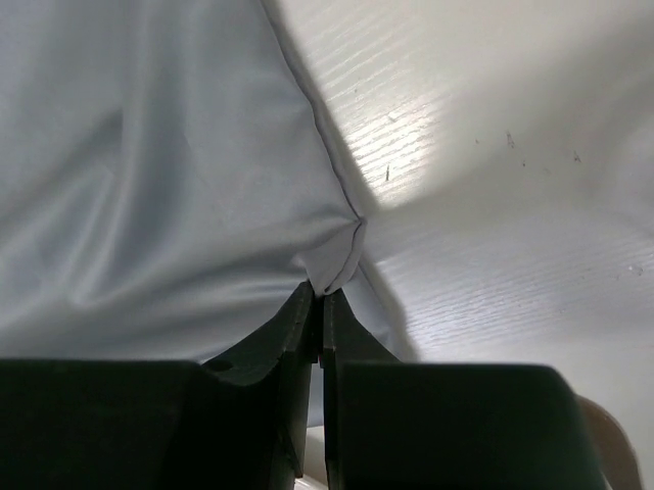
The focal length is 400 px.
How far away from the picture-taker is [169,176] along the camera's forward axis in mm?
191

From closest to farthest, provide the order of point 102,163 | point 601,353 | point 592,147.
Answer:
1. point 592,147
2. point 601,353
3. point 102,163

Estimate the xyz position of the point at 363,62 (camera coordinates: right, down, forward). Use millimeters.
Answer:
(10, -68, 151)

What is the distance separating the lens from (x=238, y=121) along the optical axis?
171 millimetres

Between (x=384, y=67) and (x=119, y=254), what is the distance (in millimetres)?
164

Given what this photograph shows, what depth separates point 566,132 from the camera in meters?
0.14

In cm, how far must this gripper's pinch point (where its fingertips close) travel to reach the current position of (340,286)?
2.6

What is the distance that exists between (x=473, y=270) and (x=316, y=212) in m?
0.07

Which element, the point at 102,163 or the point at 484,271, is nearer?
the point at 484,271

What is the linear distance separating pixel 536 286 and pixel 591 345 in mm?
32

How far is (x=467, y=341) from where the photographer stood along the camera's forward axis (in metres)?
0.18

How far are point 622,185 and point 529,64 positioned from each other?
52mm

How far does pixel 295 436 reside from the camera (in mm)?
79

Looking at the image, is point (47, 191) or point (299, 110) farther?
point (47, 191)

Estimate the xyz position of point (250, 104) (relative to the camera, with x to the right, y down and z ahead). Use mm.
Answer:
(-36, -57, 167)

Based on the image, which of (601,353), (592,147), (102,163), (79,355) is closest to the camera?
(592,147)

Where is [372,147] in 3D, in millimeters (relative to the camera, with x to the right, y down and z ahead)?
(15, -38, 161)

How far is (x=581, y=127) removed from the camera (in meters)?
0.13

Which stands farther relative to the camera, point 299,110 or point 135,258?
point 135,258

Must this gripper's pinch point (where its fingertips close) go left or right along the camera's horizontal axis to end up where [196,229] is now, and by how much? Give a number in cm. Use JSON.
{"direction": "left", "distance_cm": 6.2}

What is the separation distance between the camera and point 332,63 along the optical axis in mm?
155

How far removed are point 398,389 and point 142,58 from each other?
19.0 cm

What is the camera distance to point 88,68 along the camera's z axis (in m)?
0.19

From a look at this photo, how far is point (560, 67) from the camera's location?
0.13 metres

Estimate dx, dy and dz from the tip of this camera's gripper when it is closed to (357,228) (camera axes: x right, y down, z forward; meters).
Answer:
(0.015, -0.025, 0.025)

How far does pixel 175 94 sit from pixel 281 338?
5.26 inches

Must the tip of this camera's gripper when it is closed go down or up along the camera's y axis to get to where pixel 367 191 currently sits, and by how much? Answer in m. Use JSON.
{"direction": "up", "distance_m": 0.040}
